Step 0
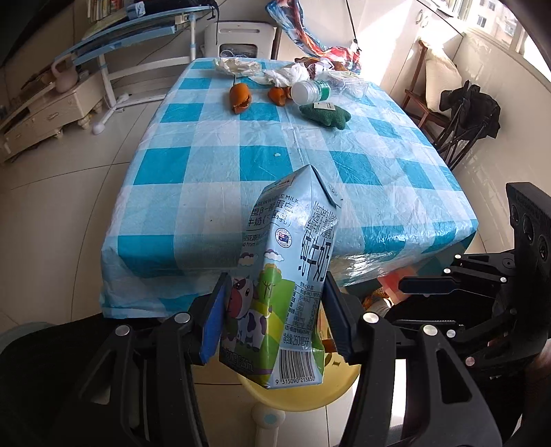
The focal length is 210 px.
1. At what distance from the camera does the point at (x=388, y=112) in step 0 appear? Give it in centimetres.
35.7 centimeters
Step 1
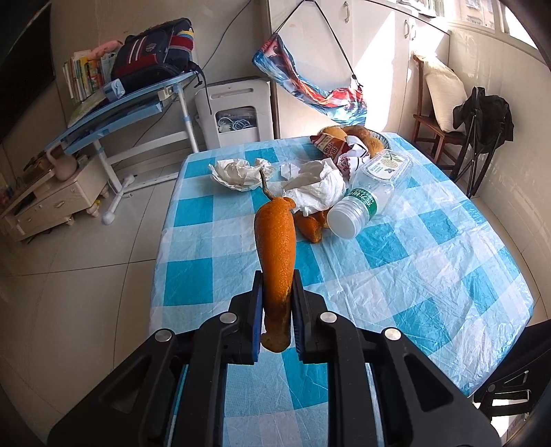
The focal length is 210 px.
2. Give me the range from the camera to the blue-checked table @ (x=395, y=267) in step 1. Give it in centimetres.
20.0 centimeters
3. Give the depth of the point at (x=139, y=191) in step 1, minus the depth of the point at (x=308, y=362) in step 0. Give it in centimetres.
102.0 centimeters
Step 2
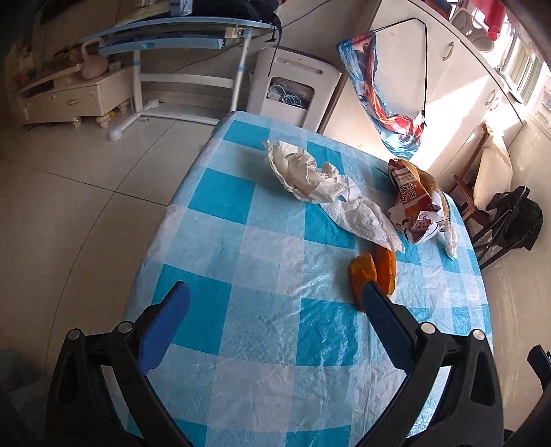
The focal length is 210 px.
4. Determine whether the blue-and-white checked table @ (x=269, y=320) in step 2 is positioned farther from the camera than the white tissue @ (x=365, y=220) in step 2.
no
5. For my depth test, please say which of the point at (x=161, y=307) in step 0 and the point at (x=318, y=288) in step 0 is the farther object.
the point at (x=161, y=307) in step 0
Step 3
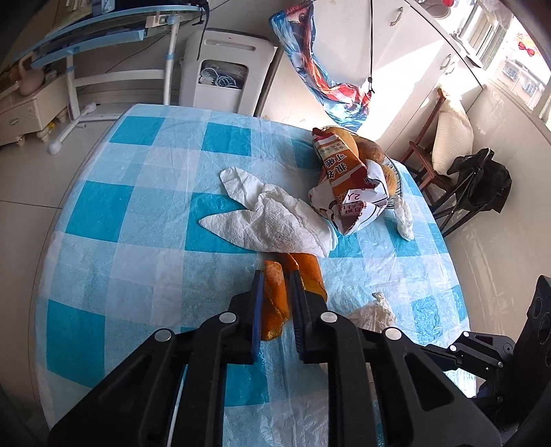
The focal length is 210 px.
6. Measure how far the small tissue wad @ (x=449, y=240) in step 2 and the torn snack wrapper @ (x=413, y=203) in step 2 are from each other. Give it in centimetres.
9.0 centimeters
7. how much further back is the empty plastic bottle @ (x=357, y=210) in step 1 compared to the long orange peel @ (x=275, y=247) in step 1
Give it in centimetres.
8.8 centimeters
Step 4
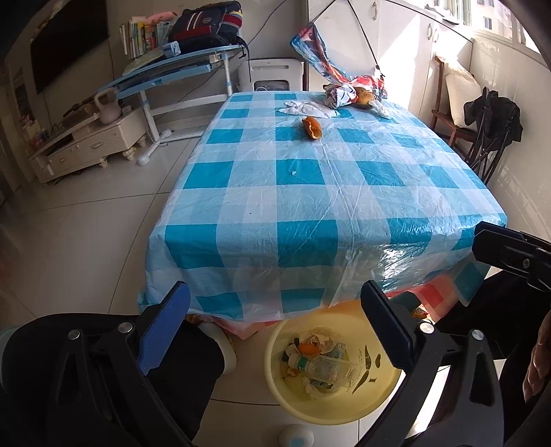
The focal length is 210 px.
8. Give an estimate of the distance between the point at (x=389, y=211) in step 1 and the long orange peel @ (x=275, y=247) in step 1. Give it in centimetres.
21.5 centimeters
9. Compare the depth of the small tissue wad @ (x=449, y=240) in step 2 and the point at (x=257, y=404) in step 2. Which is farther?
the small tissue wad @ (x=449, y=240) in step 2
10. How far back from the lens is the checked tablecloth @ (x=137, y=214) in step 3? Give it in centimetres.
14.6 centimeters
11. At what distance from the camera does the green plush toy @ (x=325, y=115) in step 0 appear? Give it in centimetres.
25.9 centimeters
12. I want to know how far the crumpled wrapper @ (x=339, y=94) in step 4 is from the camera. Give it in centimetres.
35.1 centimeters
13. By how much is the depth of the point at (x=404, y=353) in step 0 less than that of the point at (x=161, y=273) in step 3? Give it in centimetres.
6.9 centimeters
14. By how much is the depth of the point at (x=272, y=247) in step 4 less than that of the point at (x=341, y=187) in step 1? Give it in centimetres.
4.6 centimeters
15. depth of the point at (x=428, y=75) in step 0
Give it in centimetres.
81.0 centimeters
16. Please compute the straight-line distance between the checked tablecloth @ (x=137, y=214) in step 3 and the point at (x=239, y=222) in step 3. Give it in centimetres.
8.5 centimeters
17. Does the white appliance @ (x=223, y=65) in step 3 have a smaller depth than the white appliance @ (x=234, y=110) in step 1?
yes
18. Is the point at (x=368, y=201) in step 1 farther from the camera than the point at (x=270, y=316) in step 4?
no
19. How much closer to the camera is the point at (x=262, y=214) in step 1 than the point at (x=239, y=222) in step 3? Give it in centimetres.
3.6 centimeters
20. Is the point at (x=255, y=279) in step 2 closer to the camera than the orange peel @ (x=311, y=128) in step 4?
yes
